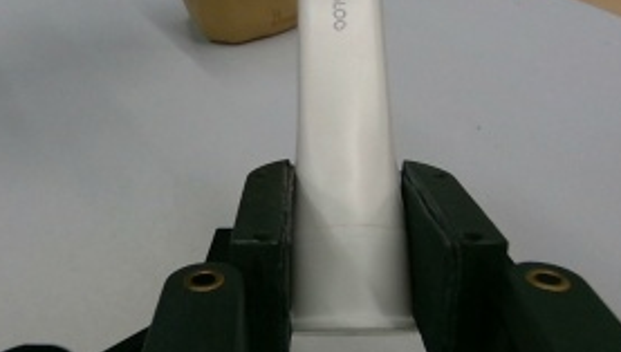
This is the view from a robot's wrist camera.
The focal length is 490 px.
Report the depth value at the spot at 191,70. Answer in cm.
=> 29.0 centimetres
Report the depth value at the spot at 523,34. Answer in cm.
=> 32.0 centimetres
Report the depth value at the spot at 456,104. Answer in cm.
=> 26.7 centimetres
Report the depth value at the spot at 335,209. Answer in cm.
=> 8.2 centimetres
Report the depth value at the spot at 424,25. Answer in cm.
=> 32.8 centimetres
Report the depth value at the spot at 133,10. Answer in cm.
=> 34.6 centimetres
